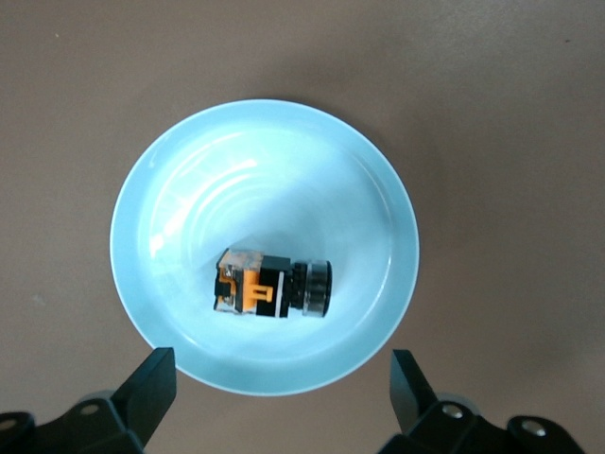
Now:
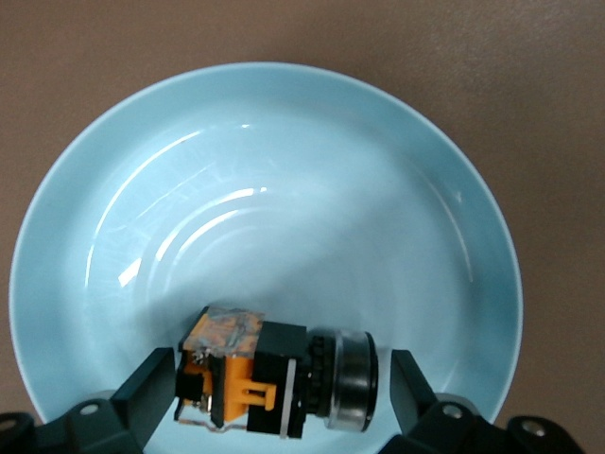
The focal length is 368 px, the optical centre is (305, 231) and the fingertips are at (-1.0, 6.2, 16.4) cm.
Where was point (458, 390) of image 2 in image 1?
[390, 290]
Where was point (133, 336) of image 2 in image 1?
[180, 269]
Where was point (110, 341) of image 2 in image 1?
[165, 272]
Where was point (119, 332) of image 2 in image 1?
[171, 266]
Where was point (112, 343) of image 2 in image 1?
[166, 273]
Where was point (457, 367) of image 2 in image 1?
[387, 277]
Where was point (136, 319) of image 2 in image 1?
[182, 257]
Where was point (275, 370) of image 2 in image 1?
[272, 278]
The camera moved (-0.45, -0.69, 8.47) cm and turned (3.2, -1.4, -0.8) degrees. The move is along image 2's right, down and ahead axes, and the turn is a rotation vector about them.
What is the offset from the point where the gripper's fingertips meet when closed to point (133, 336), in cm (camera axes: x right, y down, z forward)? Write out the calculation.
Same point in image 1: (180, 269)
Lens distortion: small
Without the rotation = (180, 269) rotated by (-3.2, 1.4, 0.8) degrees = (188, 288)
Parallax in x = 188 - 133 = 55 px
Pixels from centre = 188 - 305 = -117 px
Depth = (focal length · move right - pixels from centre · move ahead) / parallax = (368 · (-0.45) - (-117) · 8.47) / 55 = (-165.6 - (-990.99)) / 55 = 825.39 / 55 = 15.0 cm
Right of the camera = (x - centre x) · depth / focal length = (133 - 305) · 15.0 / 368 = -7.0 cm
Down from the camera = (y - centre y) · depth / focal length = (336 - 231) · 15.0 / 368 = 4.3 cm
Offset = (right, down, depth) - fingertips = (-7.0, 4.3, 15.0) - (-1.0, 6.2, 16.4) = (-6.0, -1.9, -1.4) cm
Between the fingers? no
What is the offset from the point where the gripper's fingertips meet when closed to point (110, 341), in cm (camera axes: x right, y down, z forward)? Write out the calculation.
Same point in image 1: (165, 272)
Lens distortion: small
Without the rotation = (165, 272) rotated by (-3.2, 1.4, 0.8) degrees = (173, 291)
Parallax in x = 173 - 110 = 63 px
Pixels from centre = 173 - 305 = -132 px
Depth = (focal length · move right - pixels from centre · move ahead) / parallax = (368 · (-0.45) - (-132) · 8.47) / 63 = (-165.6 - (-1118.04)) / 63 = 952.44 / 63 = 15.1 cm
Right of the camera = (x - centre x) · depth / focal length = (110 - 305) · 15.1 / 368 = -8.0 cm
Down from the camera = (y - centre y) · depth / focal length = (341 - 231) · 15.1 / 368 = 4.5 cm
Offset = (right, down, depth) - fingertips = (-8.0, 4.5, 15.1) - (-1.0, 6.2, 16.4) = (-7.0, -1.7, -1.3) cm
Between the fingers? no
